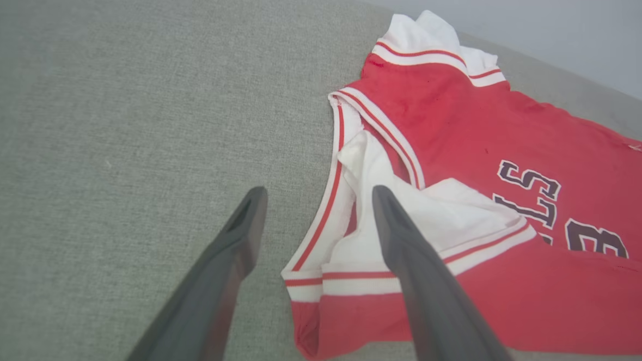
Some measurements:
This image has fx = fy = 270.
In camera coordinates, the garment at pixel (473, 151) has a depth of 0.233 metres.
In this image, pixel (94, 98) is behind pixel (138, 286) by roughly 0.037 metres.
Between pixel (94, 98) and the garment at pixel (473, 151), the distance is 0.299 metres.
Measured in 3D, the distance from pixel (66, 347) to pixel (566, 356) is 0.323 metres.
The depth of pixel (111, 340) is 0.136 metres.
